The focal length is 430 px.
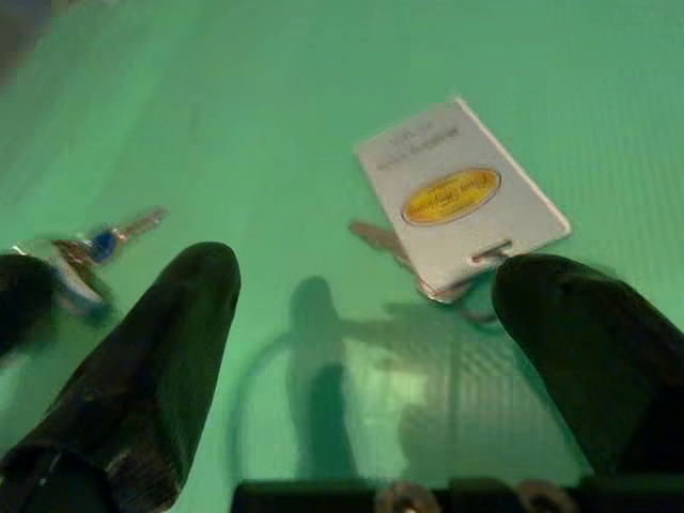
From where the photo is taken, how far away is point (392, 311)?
5.64 inches

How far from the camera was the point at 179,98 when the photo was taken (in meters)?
0.274

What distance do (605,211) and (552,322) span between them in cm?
6.9

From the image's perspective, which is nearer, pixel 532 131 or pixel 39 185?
pixel 532 131

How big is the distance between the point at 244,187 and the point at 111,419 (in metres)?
0.159

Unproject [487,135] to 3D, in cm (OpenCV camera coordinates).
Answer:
(5.6, -4.4, 16.4)

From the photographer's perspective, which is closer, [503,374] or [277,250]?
[503,374]

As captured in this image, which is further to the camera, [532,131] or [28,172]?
[28,172]

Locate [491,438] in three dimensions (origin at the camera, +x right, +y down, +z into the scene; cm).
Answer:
(4.0, 5.0, 11.4)

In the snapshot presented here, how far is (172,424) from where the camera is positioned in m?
0.067

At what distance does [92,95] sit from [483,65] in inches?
11.65

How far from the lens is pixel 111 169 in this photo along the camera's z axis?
262mm

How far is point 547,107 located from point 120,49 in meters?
0.347

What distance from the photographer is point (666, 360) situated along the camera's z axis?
63mm

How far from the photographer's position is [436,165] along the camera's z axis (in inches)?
6.54

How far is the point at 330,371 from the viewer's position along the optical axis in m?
0.142

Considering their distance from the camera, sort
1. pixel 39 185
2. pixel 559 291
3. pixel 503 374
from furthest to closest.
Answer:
1. pixel 39 185
2. pixel 503 374
3. pixel 559 291

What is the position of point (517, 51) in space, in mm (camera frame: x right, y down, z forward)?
(75, -84, 182)

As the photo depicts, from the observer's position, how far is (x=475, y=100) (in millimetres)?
177

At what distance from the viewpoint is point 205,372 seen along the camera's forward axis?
0.080 m

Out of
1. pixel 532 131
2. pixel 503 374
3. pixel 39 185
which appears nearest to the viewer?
pixel 503 374

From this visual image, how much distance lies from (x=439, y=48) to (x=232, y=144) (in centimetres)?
11.3

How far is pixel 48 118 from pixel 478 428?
1.279 feet
